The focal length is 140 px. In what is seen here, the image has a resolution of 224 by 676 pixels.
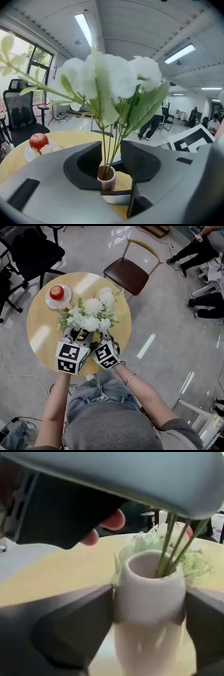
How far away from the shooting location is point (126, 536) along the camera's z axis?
1.486ft

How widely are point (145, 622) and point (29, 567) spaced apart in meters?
0.344

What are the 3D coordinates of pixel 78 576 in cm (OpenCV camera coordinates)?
(-7.0, 2.6, 31.4)

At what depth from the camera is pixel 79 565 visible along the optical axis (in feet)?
1.133

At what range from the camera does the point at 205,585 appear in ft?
0.786

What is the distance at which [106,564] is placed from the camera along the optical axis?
1.116ft

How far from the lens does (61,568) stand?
34.0 cm

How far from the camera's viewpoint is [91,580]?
30.1cm

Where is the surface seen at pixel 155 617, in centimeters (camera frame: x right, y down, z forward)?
(2.0, 2.6, 6.9)

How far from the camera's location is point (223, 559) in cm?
29.4

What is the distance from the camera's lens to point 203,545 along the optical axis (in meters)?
0.366

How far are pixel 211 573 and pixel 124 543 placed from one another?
248mm

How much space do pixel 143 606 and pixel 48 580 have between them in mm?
281

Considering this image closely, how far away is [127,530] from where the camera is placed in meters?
1.369

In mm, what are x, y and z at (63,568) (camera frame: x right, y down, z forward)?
(-108, 13, 338)
